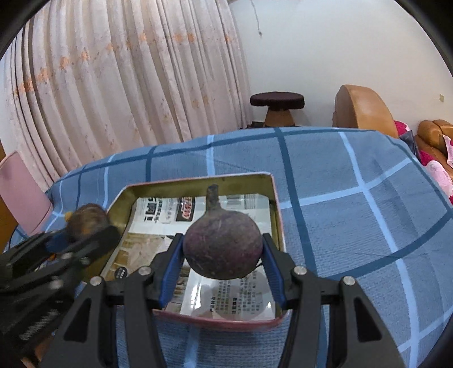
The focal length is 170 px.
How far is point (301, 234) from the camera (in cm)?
16.7
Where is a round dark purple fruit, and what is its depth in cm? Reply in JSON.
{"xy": [222, 245], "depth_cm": 8.8}
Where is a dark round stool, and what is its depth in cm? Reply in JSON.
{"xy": [280, 102], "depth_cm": 153.2}
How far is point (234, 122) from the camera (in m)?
2.055
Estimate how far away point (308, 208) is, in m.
0.187
